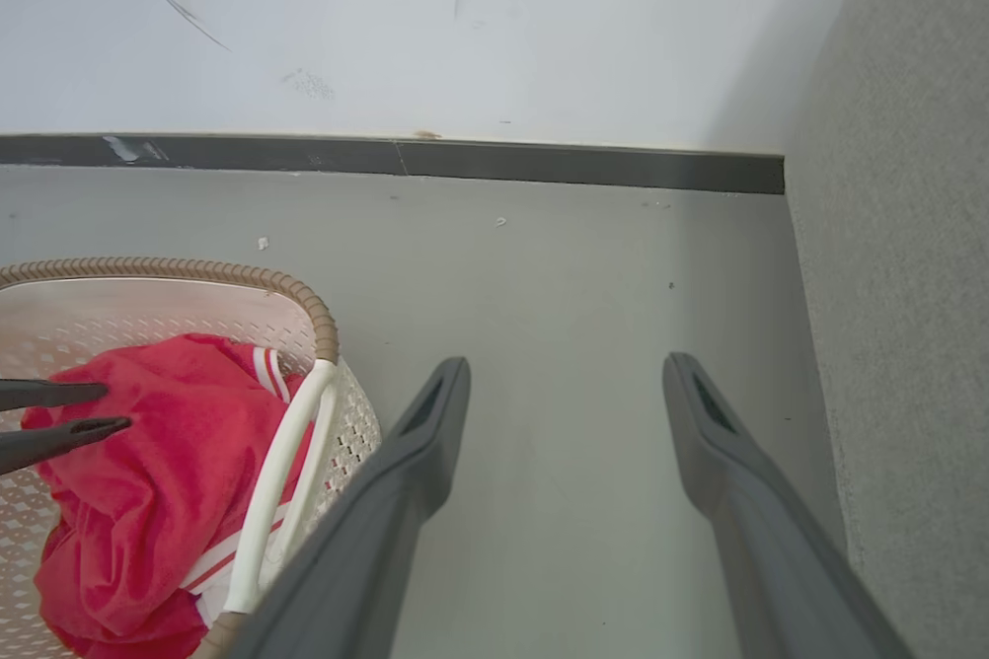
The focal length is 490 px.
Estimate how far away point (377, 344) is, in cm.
42.8
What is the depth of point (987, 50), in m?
0.160
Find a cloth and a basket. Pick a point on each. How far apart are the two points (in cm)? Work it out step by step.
Cloth: at (150, 486), depth ≈ 25.8 cm
Basket: at (40, 314), depth ≈ 31.0 cm
Difference in the image plane ≈ 15.5 cm
Depth difference = 31.0 - 25.8 = 5.2 cm
Total distance = √(difference in the image plane² + depth difference²) = √(15.5² + 5.2²) = 16.3 cm
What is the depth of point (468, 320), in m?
0.435
